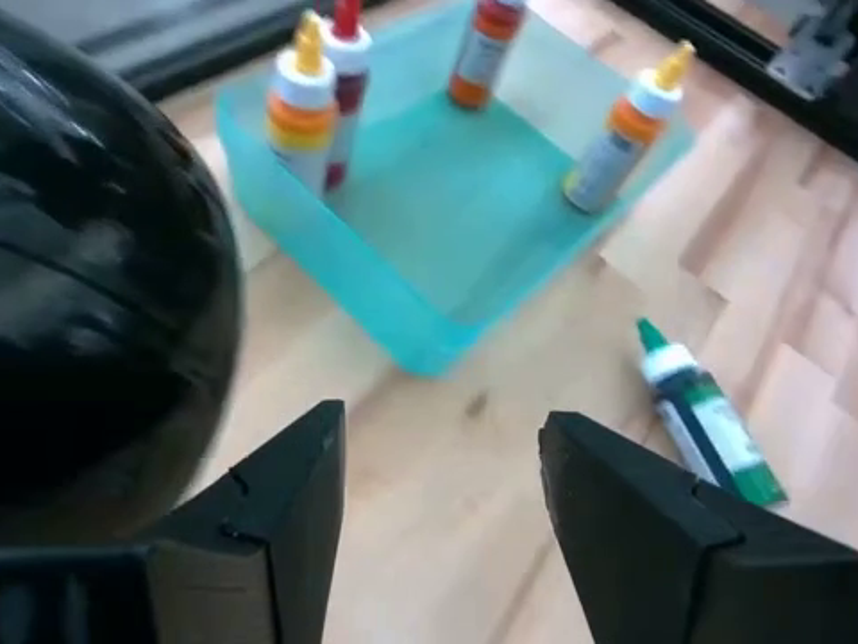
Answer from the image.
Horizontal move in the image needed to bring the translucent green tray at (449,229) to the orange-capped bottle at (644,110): right.
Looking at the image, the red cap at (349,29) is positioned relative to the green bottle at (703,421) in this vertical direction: up.
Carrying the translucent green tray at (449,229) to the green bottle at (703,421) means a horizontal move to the right in the frame.
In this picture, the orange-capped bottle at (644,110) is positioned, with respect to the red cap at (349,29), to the right.
